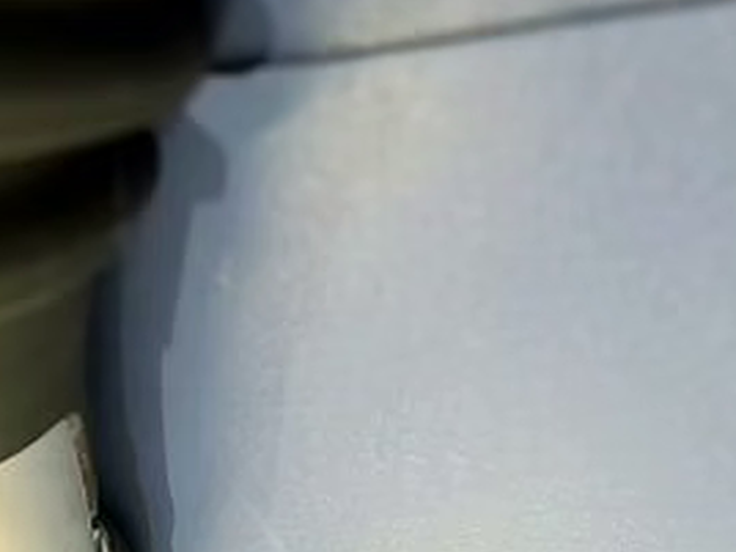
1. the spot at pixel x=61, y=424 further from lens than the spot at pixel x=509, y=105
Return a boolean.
True
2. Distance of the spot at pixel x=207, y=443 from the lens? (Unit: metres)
0.103 meters.
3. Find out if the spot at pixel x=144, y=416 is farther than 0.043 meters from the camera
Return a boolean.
True
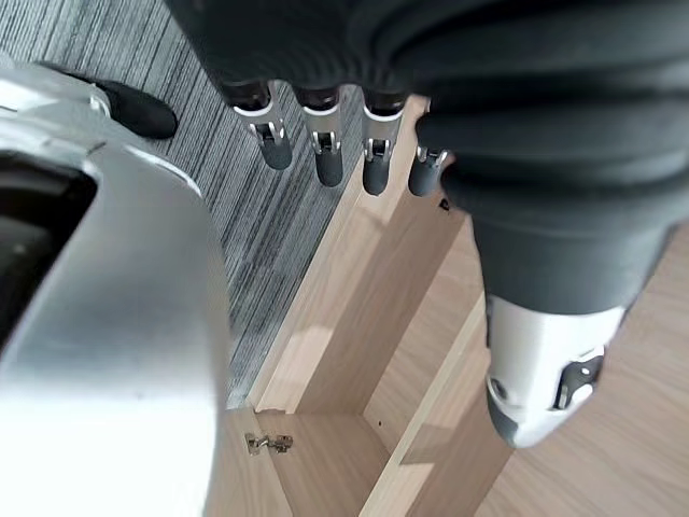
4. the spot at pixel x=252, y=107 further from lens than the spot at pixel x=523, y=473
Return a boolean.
False
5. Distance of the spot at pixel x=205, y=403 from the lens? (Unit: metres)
0.106 meters.
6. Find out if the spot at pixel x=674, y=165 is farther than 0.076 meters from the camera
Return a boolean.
False
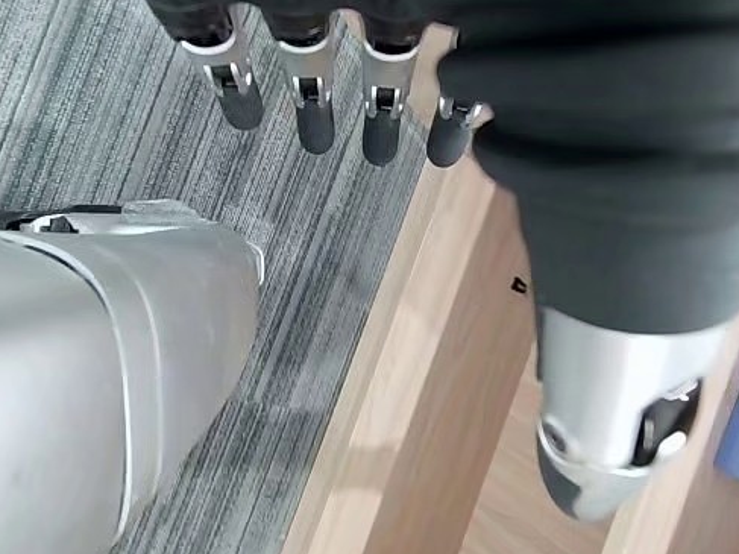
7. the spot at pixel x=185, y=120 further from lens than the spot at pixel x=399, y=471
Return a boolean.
False
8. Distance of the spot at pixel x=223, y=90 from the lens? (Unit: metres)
0.148 meters.
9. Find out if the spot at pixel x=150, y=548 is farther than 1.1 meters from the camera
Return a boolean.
False
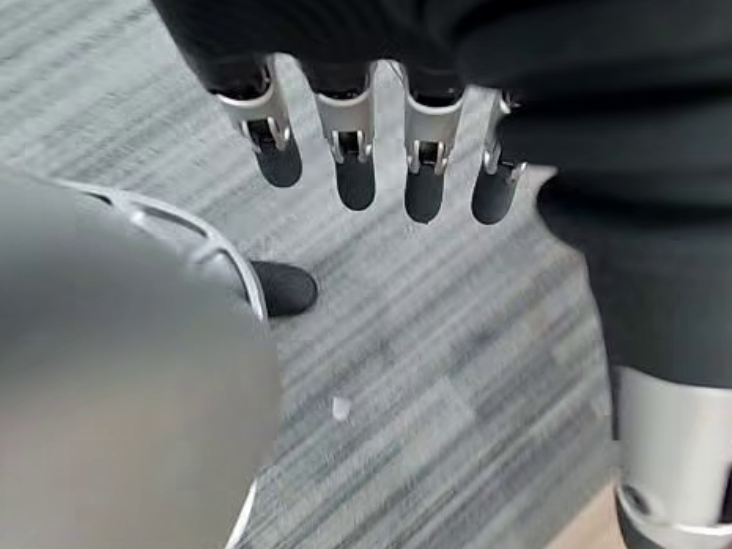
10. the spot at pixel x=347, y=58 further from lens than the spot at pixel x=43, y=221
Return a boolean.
False
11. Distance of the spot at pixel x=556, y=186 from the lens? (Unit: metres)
0.070 meters.
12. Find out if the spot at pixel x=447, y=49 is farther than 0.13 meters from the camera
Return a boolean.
False
